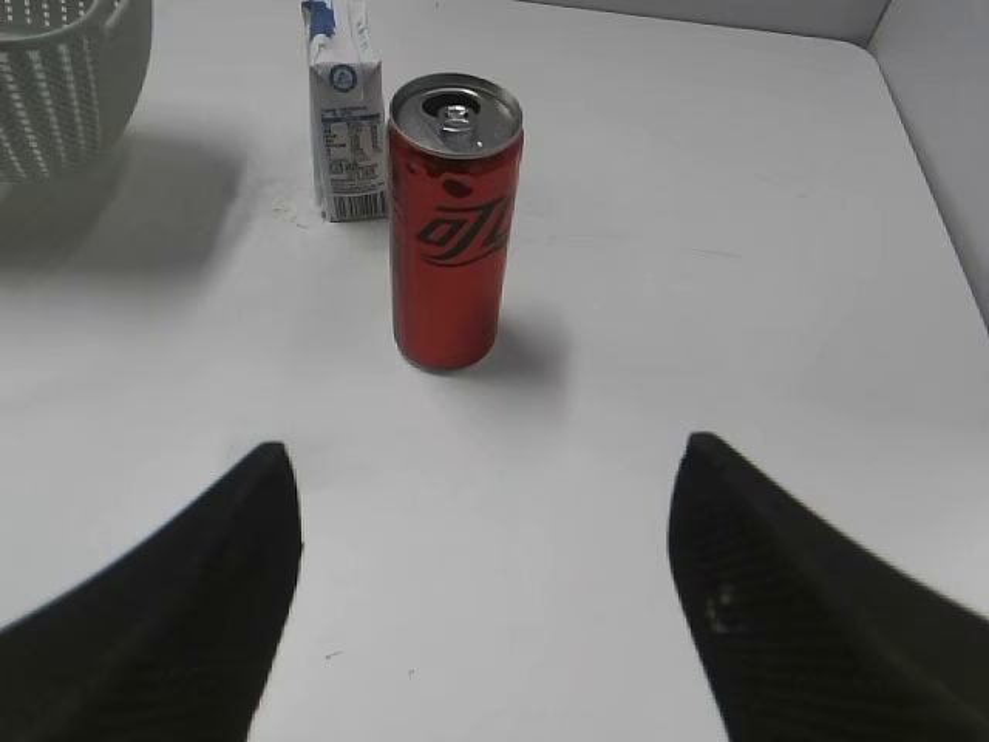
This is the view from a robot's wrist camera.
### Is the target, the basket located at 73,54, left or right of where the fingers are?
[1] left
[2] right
[1]

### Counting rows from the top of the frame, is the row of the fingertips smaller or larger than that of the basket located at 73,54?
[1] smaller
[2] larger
[2]

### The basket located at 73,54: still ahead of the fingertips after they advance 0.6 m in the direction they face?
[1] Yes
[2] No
[2]

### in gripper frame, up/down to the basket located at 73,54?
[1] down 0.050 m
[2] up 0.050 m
[2]

